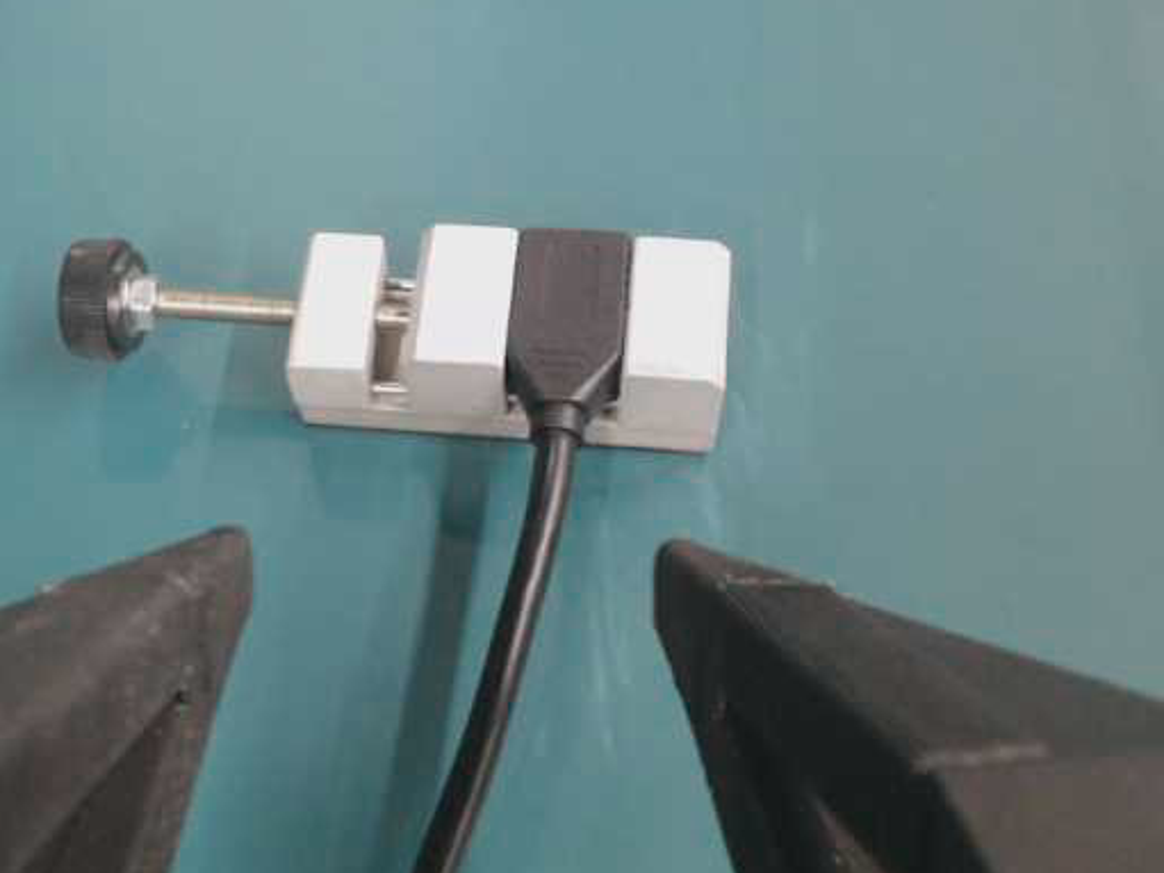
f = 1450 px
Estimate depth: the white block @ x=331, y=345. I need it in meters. about 0.217 meters
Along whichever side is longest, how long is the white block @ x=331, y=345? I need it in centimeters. about 2.7 centimeters
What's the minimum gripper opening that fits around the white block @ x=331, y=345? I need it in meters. about 0.012 meters
